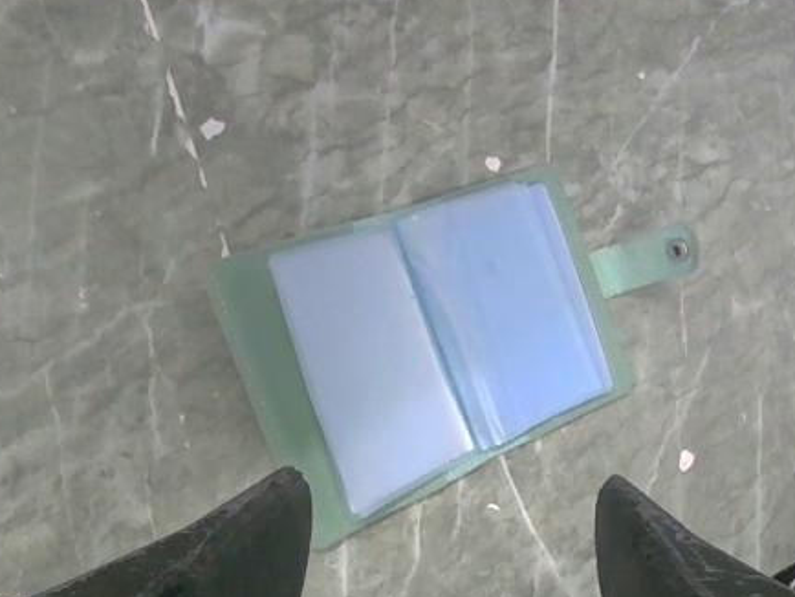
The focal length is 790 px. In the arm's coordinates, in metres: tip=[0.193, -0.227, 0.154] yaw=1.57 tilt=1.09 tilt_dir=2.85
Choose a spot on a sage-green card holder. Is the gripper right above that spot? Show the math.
Sage-green card holder: at (418, 323)
Where the gripper would land: (260, 484)
Gap right in the image: about 0.049 m
Gap up in the image: about 0.059 m
Image right, in the arm's axes = (cos(yaw), sin(yaw)) = (cos(1.57), sin(1.57)) = (0.001, 1.000)
Image up, in the arm's axes = (-sin(yaw), cos(yaw)) = (-1.000, 0.001)
Move = gap right * image right + gap up * image up = 0.049 * (0.001, 1.000) + 0.059 * (-1.000, 0.001) = (-0.059, 0.049) m
Target = tip + move = (0.193, -0.227) + (-0.059, 0.049) = (0.134, -0.178) m
Length of the move = sqrt((-0.059)^2 + 0.049^2) = 0.077 m
Lined up (within 0.02 m)? 0.077 >= 0.02, so no
